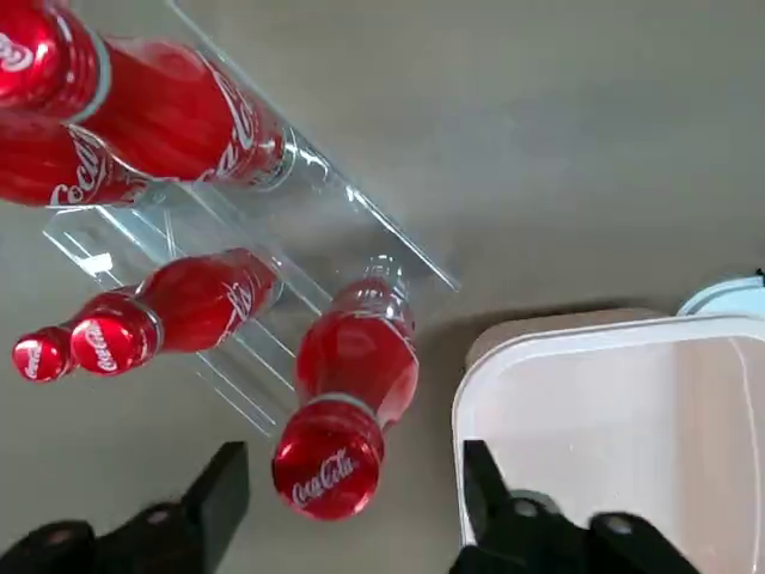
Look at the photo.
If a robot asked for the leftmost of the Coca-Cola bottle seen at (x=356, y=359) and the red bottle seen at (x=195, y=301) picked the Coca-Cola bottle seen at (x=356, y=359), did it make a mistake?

yes

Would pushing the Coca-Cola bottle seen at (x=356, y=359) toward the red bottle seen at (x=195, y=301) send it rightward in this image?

no

